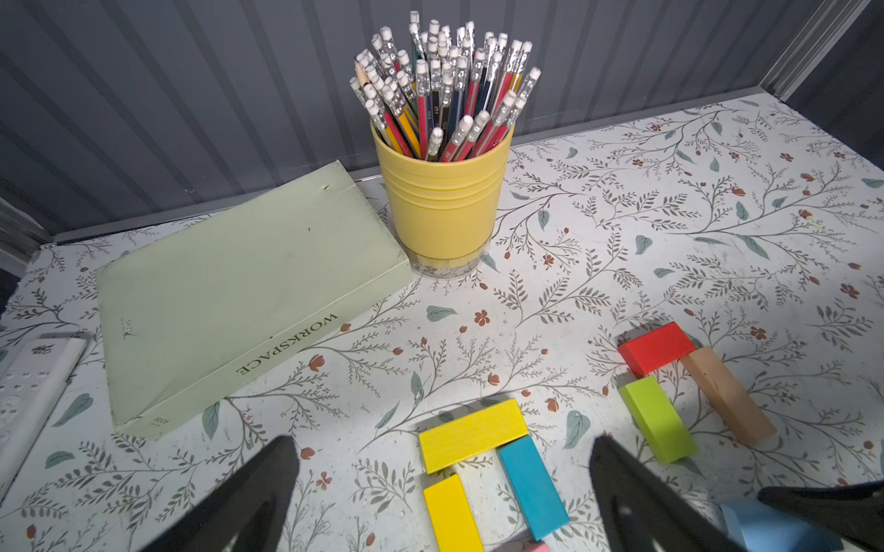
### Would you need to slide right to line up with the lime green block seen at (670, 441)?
yep

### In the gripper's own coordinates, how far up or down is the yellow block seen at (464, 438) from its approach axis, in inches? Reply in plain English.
The up/down offset of the yellow block seen at (464, 438) from the tool axis, in the tool frame, is 5.6in down.

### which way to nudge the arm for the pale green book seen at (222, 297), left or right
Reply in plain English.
Horizontally, the pale green book seen at (222, 297) is offset from the gripper to the left.

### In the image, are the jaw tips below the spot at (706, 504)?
Nope.

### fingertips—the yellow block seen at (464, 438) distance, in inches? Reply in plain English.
Straight-line range from the fingertips to the yellow block seen at (464, 438): 7.1in.

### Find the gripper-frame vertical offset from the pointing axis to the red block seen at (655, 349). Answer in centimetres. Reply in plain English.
The up/down offset of the red block seen at (655, 349) from the tool axis, in the tool frame, is 10.3cm down.

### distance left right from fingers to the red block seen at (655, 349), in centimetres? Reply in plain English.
Compared with the fingertips, the red block seen at (655, 349) sits off to the side by 20.2cm right.

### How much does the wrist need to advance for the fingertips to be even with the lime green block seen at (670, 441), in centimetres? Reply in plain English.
The approach depth from the fingertips to the lime green block seen at (670, 441) is about 10.5cm.

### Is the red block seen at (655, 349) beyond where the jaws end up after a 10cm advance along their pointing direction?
yep

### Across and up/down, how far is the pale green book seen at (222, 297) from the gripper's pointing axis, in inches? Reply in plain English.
Aligning the claw with the pale green book seen at (222, 297) in the gripper's own frame takes 8.3in left and 2.6in down.

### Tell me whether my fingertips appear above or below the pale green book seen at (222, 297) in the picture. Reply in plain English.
In the picture, the fingertips are below the pale green book seen at (222, 297).

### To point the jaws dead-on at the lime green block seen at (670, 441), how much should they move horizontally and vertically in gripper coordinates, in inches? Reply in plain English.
The sideways and vertical offset from the gripper's axis to the lime green block seen at (670, 441) is 7.4in right and 5.5in down.

